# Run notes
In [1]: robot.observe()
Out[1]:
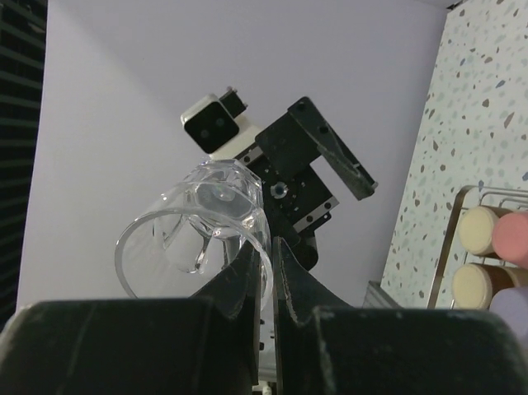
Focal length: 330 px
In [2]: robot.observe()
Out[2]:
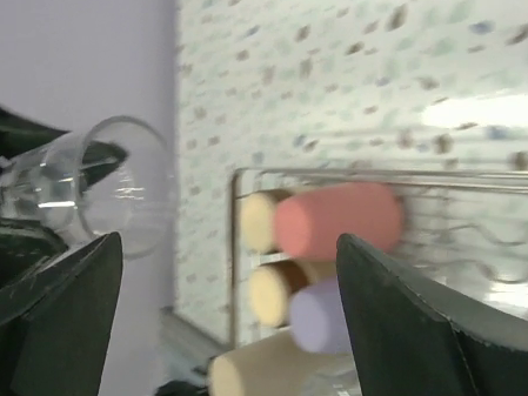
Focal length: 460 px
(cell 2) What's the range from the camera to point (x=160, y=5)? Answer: ~33.6 inches
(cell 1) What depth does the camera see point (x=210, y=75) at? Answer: ~30.6 inches
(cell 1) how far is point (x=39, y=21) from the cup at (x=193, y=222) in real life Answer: ~123.4 inches
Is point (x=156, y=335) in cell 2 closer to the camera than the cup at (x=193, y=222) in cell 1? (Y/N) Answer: N
